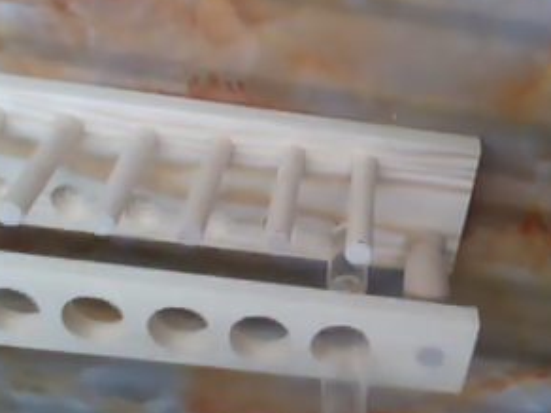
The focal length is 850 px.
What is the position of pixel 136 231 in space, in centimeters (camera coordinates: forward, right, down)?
(37.0, -5.8, 1.1)

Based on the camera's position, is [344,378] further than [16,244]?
No

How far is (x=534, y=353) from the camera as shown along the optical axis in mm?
402

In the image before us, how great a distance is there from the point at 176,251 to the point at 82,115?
0.078m

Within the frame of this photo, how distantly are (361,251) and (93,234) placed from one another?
0.152m

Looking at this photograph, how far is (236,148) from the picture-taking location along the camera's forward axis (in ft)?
1.132

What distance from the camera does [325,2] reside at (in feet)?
1.052

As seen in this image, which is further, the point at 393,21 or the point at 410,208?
the point at 410,208

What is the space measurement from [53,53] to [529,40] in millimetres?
183

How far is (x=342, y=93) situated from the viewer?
0.340 m

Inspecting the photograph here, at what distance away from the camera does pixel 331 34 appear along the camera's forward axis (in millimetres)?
327

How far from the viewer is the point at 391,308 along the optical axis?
0.969 feet

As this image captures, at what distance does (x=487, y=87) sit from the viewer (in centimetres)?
33.1

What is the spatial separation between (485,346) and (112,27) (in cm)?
22.1

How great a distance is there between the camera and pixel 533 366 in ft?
1.334

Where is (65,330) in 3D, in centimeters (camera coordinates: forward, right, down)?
(31.0, -7.4, 4.4)

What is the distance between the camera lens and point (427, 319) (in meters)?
0.294

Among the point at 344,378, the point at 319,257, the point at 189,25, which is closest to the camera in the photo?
the point at 344,378

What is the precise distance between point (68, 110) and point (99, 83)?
0.63 inches

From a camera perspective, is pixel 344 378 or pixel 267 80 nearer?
pixel 344 378

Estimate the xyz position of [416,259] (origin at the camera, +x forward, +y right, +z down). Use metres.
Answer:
(0.346, 0.058, 0.022)

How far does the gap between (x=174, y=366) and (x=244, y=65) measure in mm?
168

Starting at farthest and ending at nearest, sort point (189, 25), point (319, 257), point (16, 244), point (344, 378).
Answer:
point (16, 244), point (319, 257), point (189, 25), point (344, 378)
